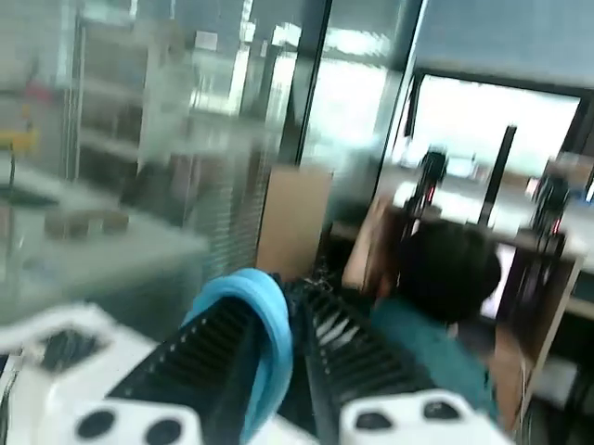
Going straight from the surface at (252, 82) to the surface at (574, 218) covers 158 centimetres.
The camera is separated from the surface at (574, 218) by 186 centimetres.
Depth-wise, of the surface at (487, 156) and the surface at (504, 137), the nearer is the surface at (504, 137).
